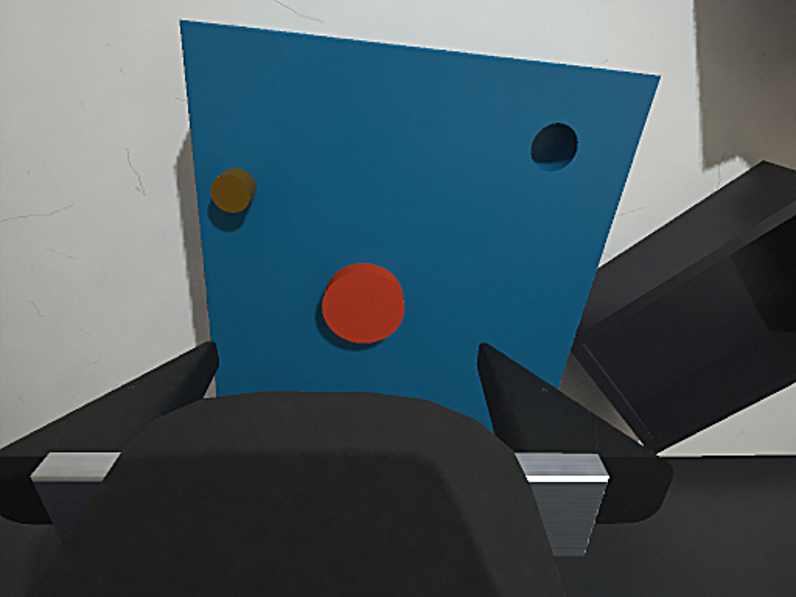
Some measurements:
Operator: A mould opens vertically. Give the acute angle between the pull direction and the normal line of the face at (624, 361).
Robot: 0°
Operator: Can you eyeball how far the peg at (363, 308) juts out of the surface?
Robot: 7 millimetres
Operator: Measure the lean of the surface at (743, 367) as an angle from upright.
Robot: 0°
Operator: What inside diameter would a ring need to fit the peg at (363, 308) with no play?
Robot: 28 millimetres
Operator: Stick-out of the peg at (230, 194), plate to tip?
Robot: 8 millimetres
